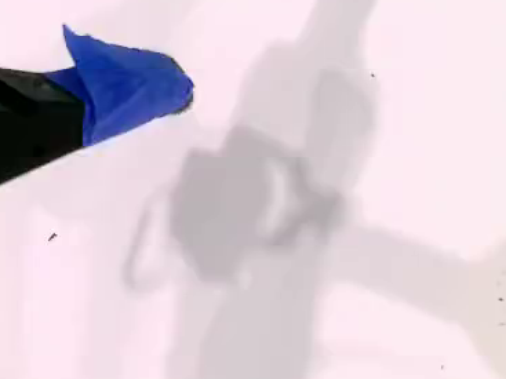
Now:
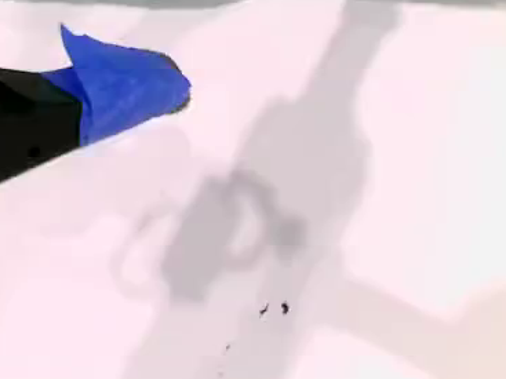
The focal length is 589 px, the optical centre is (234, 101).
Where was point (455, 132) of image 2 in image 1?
out of view
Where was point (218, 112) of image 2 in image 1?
[471, 44]
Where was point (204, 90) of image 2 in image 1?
[446, 16]
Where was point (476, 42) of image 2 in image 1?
out of view
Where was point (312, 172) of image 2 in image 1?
out of view
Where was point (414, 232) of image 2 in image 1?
out of view
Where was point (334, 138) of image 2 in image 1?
out of view
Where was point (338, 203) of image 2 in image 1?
out of view
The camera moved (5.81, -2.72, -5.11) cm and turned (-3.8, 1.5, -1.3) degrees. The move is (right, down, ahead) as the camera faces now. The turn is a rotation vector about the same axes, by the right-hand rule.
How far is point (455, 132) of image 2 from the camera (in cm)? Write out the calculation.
In image 1: out of view, so can't triangulate
Depth by eye ≈ 15.5 cm
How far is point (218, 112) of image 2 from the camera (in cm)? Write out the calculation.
In image 1: (471, 44)
Lens distortion: small
Without the rotation = (471, 44) rotated by (3.8, -1.5, 1.3) degrees = (457, 10)
Parallax in x = 457 − 218 = 239 px
Pixels from centre = 457 − 234 = 223 px
Depth = (focal length × move right − pixels from centre × move ahead) / parallax = (589 × 5.81 − 223 × (-5.11)) / 239 = (3422.09 − (-1139.53)) / 239 = 4561.62 / 239 = 19.1 cm
